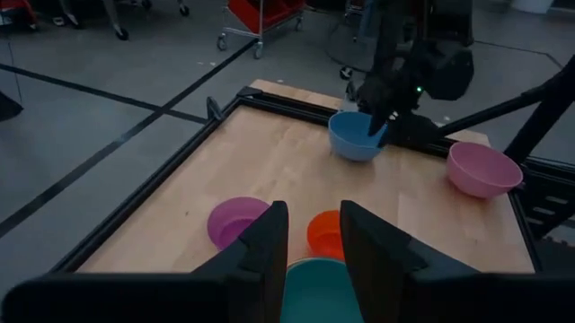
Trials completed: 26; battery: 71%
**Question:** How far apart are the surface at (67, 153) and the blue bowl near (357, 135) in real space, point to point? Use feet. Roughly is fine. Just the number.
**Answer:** 6

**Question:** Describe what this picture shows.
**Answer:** A robot's gripper is in front of a table with several colorful bowls on it, while another dark robot arm reaches toward one of the bowls at the back.

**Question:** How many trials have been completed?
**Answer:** 26 trials have been completed.

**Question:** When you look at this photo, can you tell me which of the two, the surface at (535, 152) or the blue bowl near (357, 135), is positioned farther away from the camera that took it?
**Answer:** surface at (535, 152)

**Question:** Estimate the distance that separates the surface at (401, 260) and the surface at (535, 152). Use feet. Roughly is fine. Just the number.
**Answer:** 9

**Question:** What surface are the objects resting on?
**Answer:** A light wooden tabletop

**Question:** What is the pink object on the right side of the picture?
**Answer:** Bowl

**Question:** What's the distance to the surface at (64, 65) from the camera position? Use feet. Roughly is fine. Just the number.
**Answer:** 8

